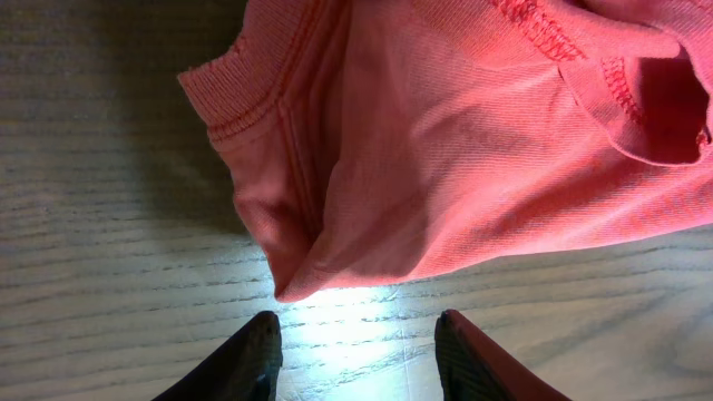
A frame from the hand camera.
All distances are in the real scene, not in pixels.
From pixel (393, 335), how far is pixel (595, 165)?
About 3.6 inches

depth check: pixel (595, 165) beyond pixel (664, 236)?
Nope

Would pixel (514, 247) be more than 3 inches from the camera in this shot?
Yep

